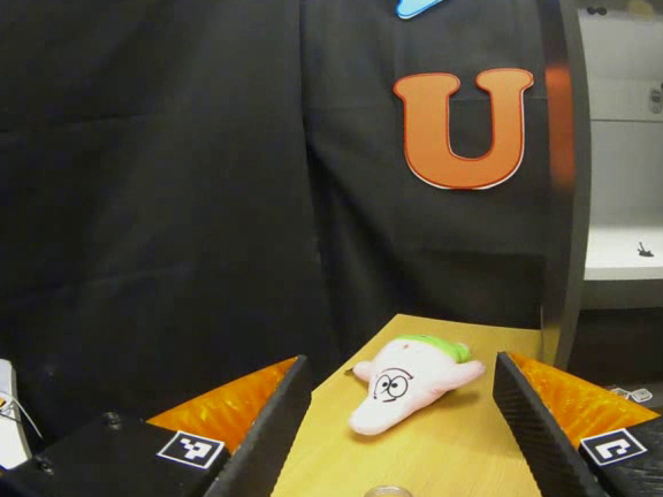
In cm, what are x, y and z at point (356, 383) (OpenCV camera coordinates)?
(3.4, 28.2, 63.5)

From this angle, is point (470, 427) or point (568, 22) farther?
point (470, 427)

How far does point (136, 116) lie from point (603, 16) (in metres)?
0.85

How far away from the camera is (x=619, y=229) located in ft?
1.15

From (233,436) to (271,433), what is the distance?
1.5 centimetres

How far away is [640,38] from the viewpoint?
31.9 centimetres

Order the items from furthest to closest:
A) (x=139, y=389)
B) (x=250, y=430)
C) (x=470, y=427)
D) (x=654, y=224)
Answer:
(x=139, y=389)
(x=470, y=427)
(x=654, y=224)
(x=250, y=430)

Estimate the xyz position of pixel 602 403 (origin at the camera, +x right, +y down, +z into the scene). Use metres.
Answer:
(0.084, 0.064, 0.088)

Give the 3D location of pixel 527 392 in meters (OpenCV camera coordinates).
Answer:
(0.065, 0.061, 0.108)

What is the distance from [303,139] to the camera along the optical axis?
0.83 meters

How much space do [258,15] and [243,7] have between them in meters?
0.04

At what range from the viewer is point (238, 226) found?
794 mm

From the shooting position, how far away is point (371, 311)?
977 mm

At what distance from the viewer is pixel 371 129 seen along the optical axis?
2.551 ft

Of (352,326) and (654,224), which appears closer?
(654,224)

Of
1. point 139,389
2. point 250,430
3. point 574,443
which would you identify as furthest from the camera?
point 139,389

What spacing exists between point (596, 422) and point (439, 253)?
28.58 inches

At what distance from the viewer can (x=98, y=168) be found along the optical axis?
0.59 metres

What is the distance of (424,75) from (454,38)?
116mm

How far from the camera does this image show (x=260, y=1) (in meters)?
0.66

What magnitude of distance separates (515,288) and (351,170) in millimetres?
476

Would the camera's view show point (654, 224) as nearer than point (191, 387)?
Yes

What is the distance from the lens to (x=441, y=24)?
24.57 inches
